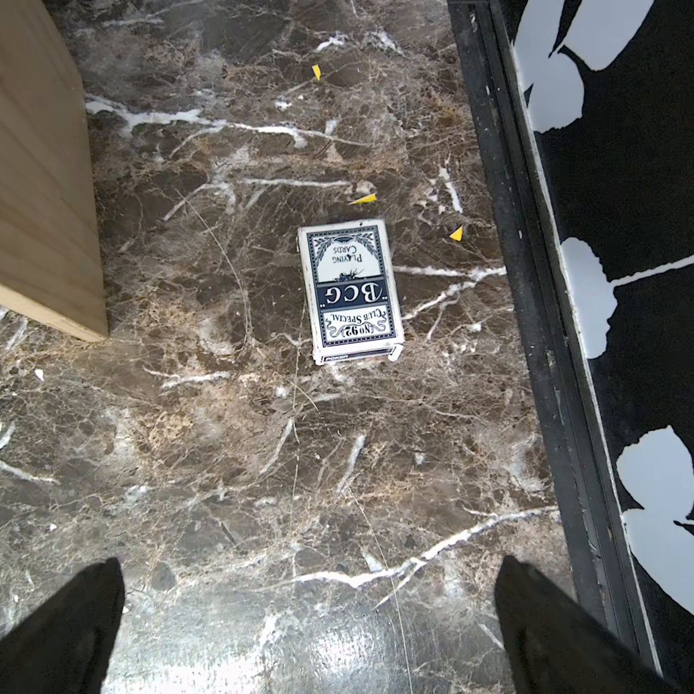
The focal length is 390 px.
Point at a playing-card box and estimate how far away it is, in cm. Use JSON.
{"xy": [346, 251], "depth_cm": 28.6}
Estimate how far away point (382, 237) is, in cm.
28.9
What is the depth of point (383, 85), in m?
0.331
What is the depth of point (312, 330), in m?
0.278
